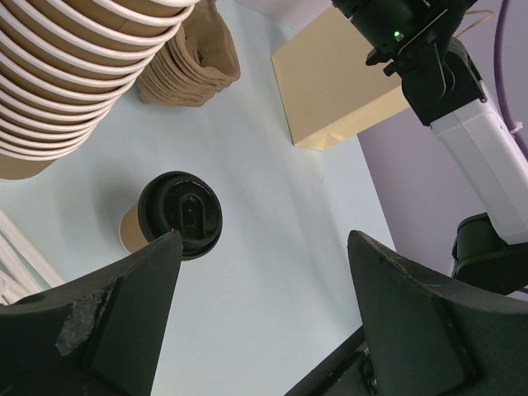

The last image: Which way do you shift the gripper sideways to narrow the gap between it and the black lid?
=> left
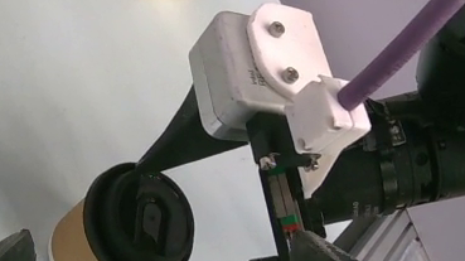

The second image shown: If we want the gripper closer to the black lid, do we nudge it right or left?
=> left
